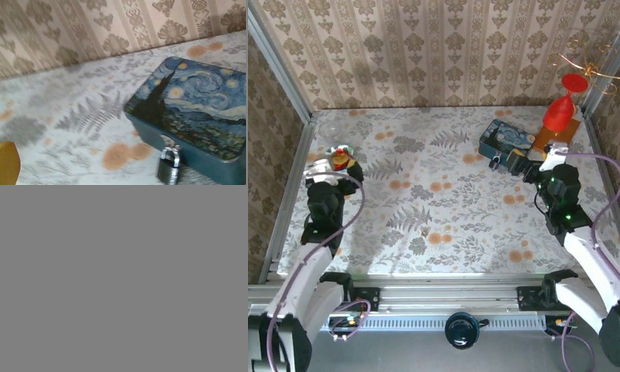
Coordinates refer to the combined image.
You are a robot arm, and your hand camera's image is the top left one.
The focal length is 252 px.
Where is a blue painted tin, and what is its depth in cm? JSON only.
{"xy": [210, 107], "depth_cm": 31.6}
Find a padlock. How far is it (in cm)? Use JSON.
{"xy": [169, 165], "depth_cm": 32.3}
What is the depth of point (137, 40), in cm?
59.8
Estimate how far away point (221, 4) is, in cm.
52.1
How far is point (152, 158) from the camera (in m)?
0.373
